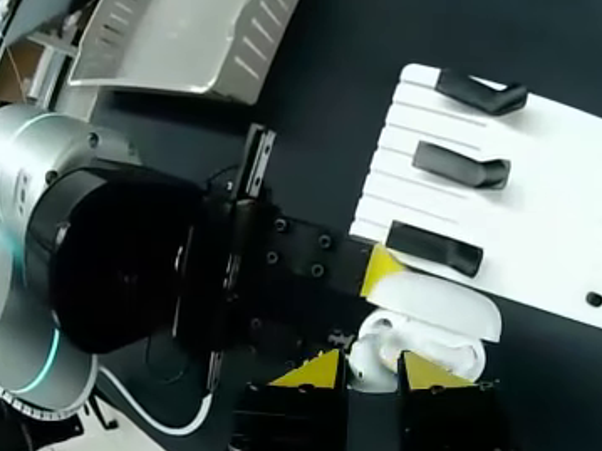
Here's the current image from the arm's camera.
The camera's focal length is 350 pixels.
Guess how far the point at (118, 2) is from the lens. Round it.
42 centimeters.
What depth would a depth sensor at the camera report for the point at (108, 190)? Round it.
11 centimeters.
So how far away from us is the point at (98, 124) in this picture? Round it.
49 centimeters.
